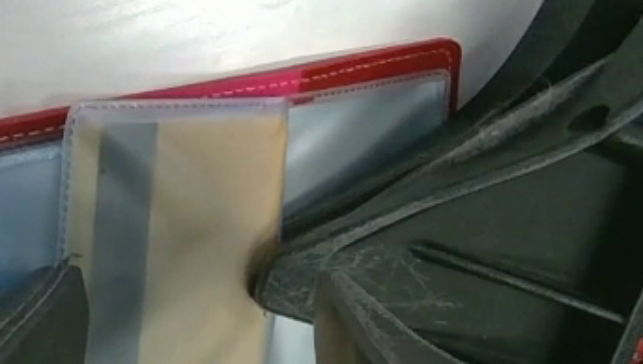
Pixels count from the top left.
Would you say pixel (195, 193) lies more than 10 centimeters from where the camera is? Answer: Yes
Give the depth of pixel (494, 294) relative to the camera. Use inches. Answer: About 7.4 inches
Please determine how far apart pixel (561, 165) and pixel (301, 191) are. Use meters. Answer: About 0.058 meters
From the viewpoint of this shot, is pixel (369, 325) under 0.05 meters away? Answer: No
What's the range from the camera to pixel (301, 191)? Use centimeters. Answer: About 19.4 centimeters
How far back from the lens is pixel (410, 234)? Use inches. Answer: About 7.1 inches
